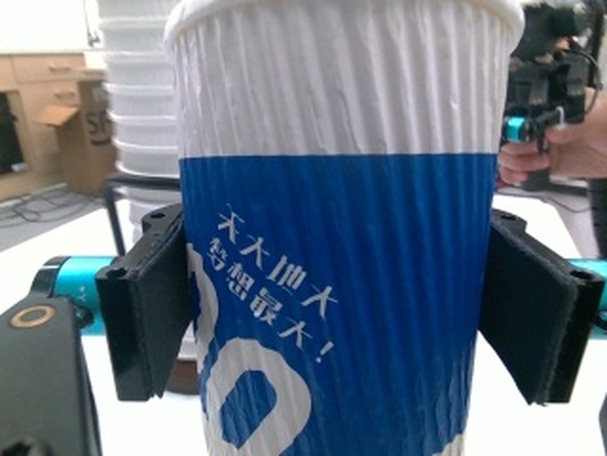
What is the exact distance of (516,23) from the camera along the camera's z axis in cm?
7.4

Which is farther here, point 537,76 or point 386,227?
point 537,76

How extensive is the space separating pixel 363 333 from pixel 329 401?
0.54 inches

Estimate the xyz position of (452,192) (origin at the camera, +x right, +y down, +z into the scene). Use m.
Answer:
(0.024, -0.006, 0.069)

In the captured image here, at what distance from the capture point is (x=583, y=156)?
1.100 ft

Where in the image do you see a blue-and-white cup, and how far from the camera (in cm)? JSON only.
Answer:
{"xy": [334, 236], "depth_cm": 6.5}

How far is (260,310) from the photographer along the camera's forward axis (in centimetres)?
7.0

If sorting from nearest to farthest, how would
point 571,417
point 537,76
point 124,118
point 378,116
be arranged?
1. point 378,116
2. point 124,118
3. point 571,417
4. point 537,76

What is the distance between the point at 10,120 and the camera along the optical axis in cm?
235.0

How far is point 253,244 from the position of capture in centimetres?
6.9

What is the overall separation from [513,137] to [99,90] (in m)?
2.564

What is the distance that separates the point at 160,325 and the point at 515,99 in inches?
12.89

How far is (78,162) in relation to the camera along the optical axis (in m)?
2.414

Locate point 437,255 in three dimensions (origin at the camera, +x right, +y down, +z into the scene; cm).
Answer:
(2.2, 0.5, 6.9)

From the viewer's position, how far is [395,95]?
62 mm

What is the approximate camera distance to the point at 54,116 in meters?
2.302

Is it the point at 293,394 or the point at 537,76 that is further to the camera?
the point at 537,76

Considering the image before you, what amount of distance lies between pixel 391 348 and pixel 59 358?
0.163 ft
